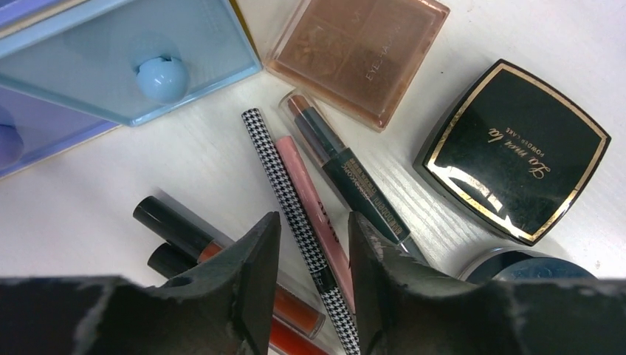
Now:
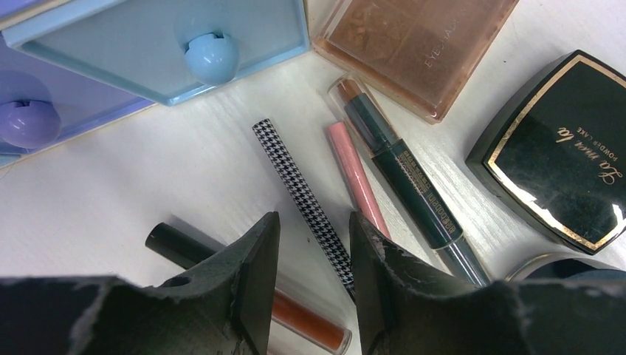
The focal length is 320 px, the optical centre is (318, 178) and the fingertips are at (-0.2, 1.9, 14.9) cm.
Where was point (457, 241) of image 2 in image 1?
[404, 242]
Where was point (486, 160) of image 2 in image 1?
[426, 162]
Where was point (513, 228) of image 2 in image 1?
[462, 226]
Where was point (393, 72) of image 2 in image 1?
[338, 86]
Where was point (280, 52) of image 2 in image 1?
[234, 72]
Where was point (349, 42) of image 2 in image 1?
[296, 61]
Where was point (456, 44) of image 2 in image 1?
[393, 59]
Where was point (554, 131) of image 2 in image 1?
[485, 132]
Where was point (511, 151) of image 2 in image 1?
[448, 153]
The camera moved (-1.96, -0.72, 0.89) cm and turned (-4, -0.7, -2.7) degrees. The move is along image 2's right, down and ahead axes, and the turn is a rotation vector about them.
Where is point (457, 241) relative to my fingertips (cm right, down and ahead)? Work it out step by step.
In image 1: (404, 242)
Lens distortion: small
Corrected for the turn = (404, 242) rotated by (4, 0.7, 2.7) degrees = (405, 223)
Disparity in x = 405 - 457 = -52 px
Pixels from centre = 405 - 318 = 87 px
Depth = (focal length · move right - pixels from centre · move ahead) / disparity = (320 · (-1.96) - 87 · 0.89) / (-52) = (-627.2 - 77.43) / (-52) = -704.63 / (-52) = 13.6 cm
Right of the camera = (x - centre x) · depth / focal length = (457 - 318) · 13.6 / 320 = 5.9 cm
Down from the camera = (y - centre y) · depth / focal length = (241 - 178) · 13.6 / 320 = 2.7 cm
From the fingertips = (right, down, depth) - fingertips = (5.9, 2.7, 13.6) - (-0.2, 1.9, 14.9) = (6.1, 0.8, -1.3) cm
Between the fingers? no
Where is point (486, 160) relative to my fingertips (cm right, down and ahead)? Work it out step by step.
In image 1: (426, 162)
Lens distortion: small
Corrected for the turn = (426, 162) rotated by (4, 0.7, 2.7) degrees = (432, 145)
Disparity in x = 432 - 486 = -54 px
Pixels from centre = 432 - 318 = 114 px
Depth = (focal length · move right - pixels from centre · move ahead) / disparity = (320 · (-1.96) - 114 · 0.89) / (-54) = (-627.2 - 101.46) / (-54) = -728.66 / (-54) = 13.5 cm
Right of the camera = (x - centre x) · depth / focal length = (486 - 318) · 13.5 / 320 = 7.1 cm
Down from the camera = (y - centre y) · depth / focal length = (160 - 178) · 13.5 / 320 = -0.8 cm
From the fingertips = (right, down, depth) - fingertips = (7.1, -0.8, 13.5) - (-0.2, 1.9, 14.9) = (7.3, -2.7, -1.4) cm
Between the fingers? no
